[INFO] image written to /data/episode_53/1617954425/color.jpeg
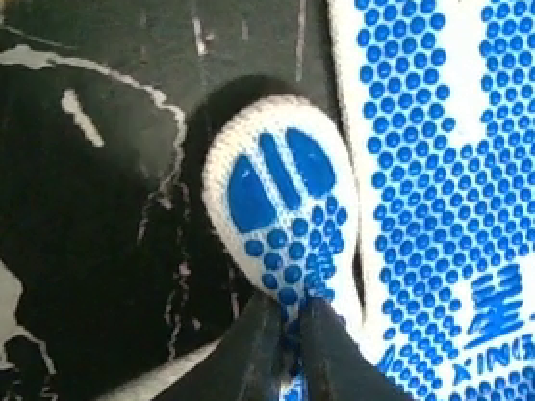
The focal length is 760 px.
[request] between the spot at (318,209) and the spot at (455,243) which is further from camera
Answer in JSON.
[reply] {"answer": "spot at (455,243)"}
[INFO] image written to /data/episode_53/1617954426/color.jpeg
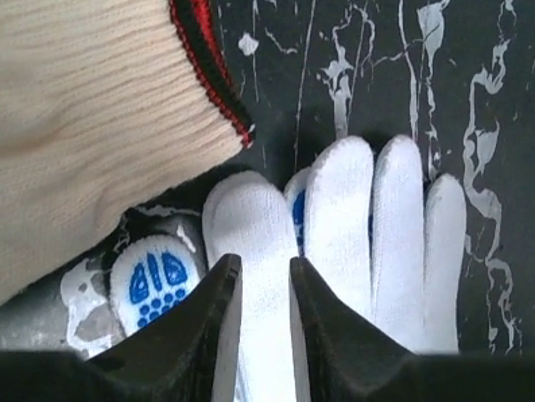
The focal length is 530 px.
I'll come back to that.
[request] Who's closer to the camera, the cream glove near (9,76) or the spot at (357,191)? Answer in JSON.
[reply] {"answer": "cream glove near (9,76)"}
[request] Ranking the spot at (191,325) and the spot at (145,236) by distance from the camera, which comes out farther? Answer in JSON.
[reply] {"answer": "spot at (145,236)"}
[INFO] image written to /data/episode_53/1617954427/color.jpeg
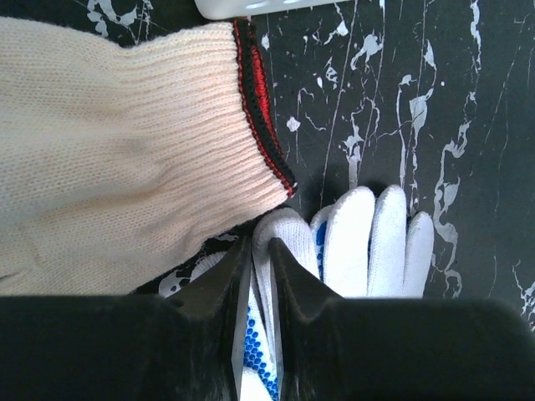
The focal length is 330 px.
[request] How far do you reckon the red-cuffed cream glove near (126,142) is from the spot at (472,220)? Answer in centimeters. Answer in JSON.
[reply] {"answer_cm": 22.6}
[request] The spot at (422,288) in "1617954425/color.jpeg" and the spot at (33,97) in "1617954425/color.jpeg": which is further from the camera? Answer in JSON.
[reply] {"answer": "spot at (422,288) in \"1617954425/color.jpeg\""}
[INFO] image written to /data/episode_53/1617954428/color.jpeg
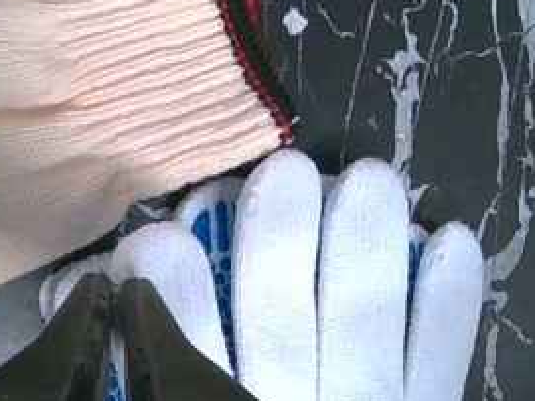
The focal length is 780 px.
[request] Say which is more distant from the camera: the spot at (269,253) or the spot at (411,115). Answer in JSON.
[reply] {"answer": "spot at (411,115)"}
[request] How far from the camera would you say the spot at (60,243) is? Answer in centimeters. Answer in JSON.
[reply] {"answer_cm": 17.1}
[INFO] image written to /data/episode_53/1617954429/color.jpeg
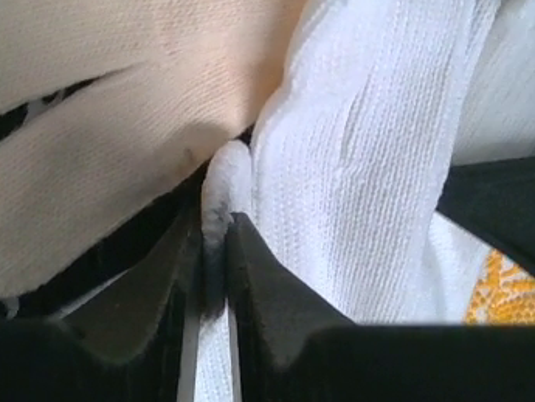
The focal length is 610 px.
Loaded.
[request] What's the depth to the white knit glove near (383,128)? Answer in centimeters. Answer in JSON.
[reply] {"answer_cm": 16.2}
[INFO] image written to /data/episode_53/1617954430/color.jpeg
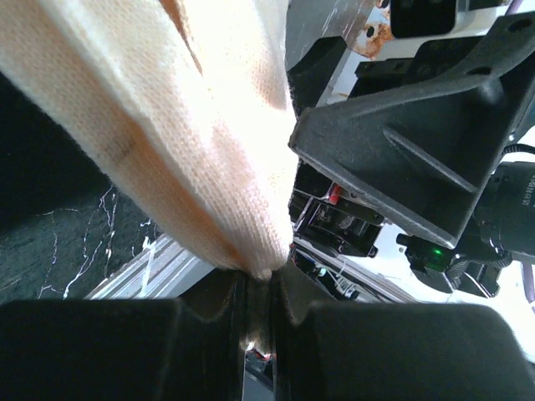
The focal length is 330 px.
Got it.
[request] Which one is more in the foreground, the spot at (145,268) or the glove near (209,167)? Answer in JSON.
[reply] {"answer": "glove near (209,167)"}
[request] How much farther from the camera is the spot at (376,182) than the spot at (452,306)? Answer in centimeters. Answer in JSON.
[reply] {"answer_cm": 8.1}
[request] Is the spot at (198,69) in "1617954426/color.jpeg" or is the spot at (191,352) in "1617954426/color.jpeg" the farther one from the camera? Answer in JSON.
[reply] {"answer": "spot at (198,69) in \"1617954426/color.jpeg\""}
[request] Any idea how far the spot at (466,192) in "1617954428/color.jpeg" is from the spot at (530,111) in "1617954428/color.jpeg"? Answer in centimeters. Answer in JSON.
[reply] {"answer_cm": 3.2}
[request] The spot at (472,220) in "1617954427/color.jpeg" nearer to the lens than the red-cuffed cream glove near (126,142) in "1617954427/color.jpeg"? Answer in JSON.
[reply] {"answer": false}
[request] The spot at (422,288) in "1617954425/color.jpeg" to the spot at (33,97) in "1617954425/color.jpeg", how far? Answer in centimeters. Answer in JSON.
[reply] {"answer_cm": 8.9}
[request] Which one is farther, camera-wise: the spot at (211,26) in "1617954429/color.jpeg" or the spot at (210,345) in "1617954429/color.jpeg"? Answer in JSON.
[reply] {"answer": "spot at (210,345) in \"1617954429/color.jpeg\""}
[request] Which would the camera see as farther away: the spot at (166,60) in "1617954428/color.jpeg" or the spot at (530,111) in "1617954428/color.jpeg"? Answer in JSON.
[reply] {"answer": "spot at (530,111) in \"1617954428/color.jpeg\""}
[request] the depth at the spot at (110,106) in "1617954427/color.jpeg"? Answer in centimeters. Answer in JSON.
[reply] {"answer_cm": 10.9}
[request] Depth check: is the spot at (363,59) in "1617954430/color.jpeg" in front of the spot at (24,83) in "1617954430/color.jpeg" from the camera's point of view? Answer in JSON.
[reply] {"answer": false}
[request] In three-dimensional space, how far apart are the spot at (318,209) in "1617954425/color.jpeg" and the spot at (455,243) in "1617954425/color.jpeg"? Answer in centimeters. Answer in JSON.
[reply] {"answer_cm": 3.9}
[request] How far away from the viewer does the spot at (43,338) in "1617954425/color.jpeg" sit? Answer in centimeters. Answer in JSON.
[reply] {"answer_cm": 13.5}
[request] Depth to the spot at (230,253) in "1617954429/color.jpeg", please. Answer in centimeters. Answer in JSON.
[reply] {"answer_cm": 12.5}
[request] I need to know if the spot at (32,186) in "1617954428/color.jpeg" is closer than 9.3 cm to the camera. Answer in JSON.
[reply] {"answer": false}
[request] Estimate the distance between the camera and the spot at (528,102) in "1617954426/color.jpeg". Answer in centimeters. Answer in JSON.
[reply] {"answer_cm": 24.1}
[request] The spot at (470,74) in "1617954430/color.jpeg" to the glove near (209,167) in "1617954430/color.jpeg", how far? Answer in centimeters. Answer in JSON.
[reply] {"answer_cm": 10.6}
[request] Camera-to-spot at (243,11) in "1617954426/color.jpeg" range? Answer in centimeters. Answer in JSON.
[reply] {"answer_cm": 16.4}
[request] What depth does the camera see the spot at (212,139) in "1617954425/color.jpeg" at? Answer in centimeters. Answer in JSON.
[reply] {"answer_cm": 13.8}
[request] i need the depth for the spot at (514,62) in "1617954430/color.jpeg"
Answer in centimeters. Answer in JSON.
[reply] {"answer_cm": 12.1}
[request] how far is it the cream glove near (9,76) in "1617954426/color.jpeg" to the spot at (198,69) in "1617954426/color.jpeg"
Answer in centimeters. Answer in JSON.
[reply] {"answer_cm": 5.0}
